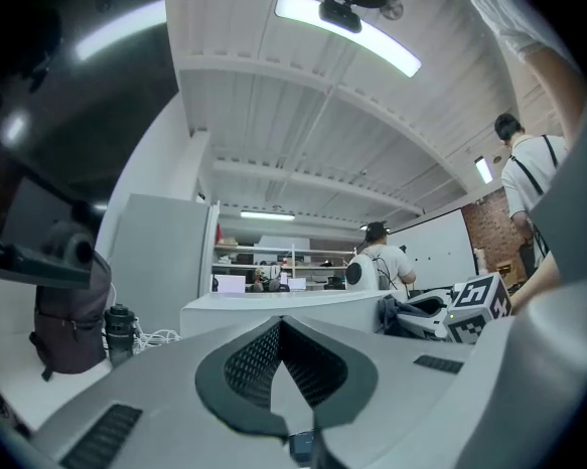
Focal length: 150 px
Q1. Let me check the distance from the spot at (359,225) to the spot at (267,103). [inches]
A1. Roughly 164.7 inches.

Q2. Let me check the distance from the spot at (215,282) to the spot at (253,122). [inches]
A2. Roughly 96.5 inches.

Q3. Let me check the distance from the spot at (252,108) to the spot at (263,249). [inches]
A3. Roughly 108.4 inches.

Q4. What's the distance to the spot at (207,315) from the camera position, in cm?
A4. Roughly 16.6 centimetres.

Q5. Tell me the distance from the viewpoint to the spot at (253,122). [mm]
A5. Roughly 1664 millimetres.

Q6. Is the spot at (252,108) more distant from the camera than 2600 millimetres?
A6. No.

